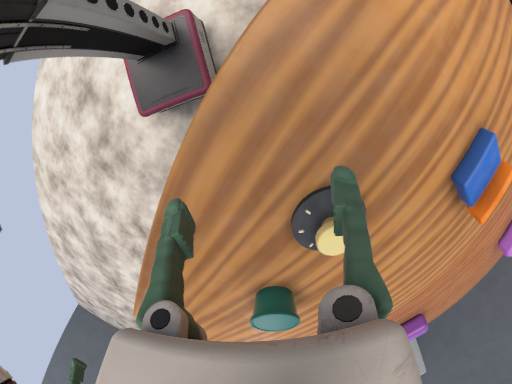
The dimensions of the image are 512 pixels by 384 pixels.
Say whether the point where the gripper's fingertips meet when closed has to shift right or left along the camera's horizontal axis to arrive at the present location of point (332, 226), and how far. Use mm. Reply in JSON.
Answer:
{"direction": "right", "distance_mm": 107}

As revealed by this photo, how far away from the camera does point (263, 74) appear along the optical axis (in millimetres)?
215

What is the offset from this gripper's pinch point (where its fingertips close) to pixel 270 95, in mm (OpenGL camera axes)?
(17, 128, -93)

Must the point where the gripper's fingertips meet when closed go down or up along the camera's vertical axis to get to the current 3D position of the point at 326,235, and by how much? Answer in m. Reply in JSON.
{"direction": "down", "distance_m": 0.057}

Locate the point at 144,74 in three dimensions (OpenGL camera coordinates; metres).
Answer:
(-0.497, 0.524, -0.666)

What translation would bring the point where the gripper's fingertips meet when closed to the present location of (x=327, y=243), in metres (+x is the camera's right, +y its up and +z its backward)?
(0.106, -0.072, -0.138)

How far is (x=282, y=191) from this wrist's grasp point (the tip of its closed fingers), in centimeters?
16.6

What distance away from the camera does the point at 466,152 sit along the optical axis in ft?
0.755

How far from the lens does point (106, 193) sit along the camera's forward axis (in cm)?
127.9

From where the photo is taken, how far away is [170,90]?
2.330ft

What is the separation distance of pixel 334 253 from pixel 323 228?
54 mm

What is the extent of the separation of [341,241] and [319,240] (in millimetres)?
36

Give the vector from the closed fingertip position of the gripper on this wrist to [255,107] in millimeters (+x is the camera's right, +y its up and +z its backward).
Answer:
(-2, 114, -102)

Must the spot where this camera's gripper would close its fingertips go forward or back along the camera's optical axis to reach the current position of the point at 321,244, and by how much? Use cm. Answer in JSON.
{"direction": "forward", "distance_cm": 13.9}

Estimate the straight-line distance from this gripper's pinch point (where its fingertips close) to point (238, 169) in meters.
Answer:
0.153

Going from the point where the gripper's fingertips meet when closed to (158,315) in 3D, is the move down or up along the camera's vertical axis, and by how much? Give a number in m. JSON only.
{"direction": "down", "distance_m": 0.040}

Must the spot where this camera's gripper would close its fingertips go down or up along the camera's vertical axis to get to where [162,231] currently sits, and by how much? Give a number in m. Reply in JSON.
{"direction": "down", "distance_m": 0.019}

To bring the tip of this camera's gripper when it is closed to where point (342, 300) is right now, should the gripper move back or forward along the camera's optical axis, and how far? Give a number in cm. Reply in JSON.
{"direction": "back", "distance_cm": 8.7}

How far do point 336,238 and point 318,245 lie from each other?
0.095ft

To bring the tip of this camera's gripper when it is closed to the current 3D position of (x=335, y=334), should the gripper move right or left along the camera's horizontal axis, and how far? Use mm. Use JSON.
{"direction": "right", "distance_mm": 17}
